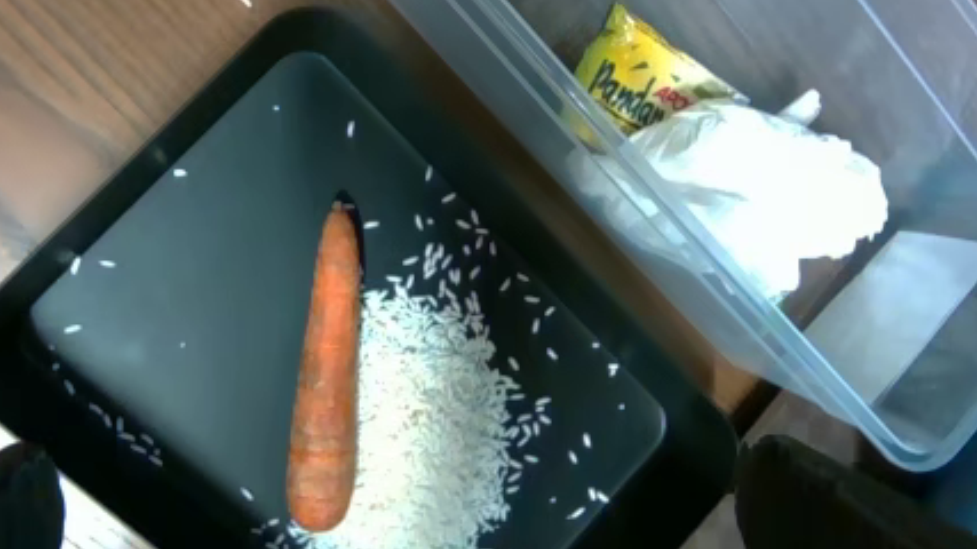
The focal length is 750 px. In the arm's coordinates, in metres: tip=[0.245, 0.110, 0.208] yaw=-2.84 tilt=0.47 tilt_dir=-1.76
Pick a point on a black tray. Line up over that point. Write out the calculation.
Black tray: at (92, 319)
Going straight down, the gripper lands at: (265, 272)
Error right in the image ≈ -0.067 m
Error up in the image ≈ -0.018 m
Image right, in the arm's axes = (cos(yaw), sin(yaw)) = (cos(-2.84), sin(-2.84)) = (-0.955, -0.297)
Image up, in the arm's axes = (-sin(yaw), cos(yaw)) = (0.297, -0.955)
Move = error right × image right + error up × image up = -0.067 × (-0.955, -0.297) + (-0.018) × (0.297, -0.955) = (0.059, 0.037) m
New position = tip + move = (0.245, 0.110) + (0.059, 0.037) = (0.304, 0.147) m
Length of the move = √(0.059² + 0.037²) = 0.070 m
Lined up already (within 0.02 m)? 0.070 ≥ 0.02, so no
